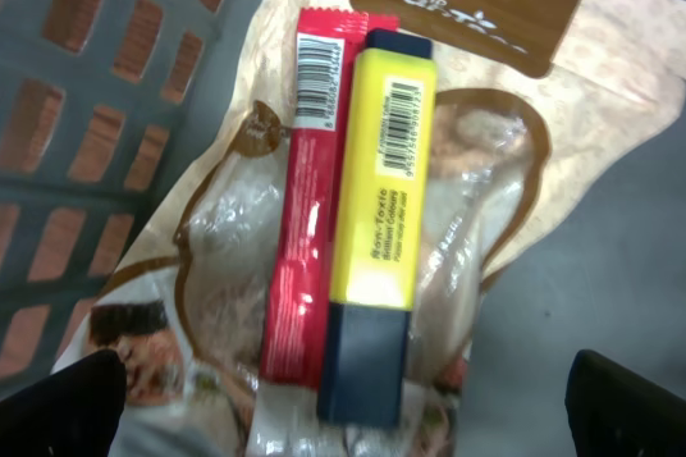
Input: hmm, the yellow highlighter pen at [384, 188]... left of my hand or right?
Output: right
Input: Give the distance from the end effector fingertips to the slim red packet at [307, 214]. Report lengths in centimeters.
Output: 5.4 cm
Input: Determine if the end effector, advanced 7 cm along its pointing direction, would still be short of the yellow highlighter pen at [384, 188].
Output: nope
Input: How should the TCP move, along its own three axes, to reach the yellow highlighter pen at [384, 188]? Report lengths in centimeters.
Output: right 1.4 cm, up 2.9 cm, forward 4.3 cm
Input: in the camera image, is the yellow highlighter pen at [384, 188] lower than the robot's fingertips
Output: nope
